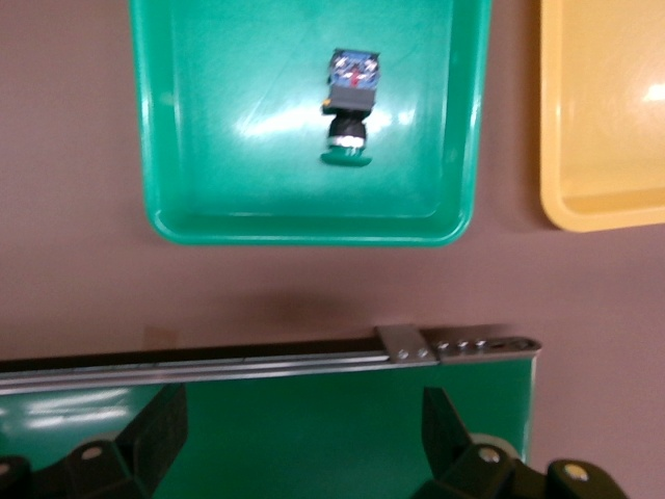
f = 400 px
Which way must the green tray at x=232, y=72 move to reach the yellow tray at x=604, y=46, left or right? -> right
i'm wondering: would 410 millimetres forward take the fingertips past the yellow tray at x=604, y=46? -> yes
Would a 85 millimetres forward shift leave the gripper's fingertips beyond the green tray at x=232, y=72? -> no
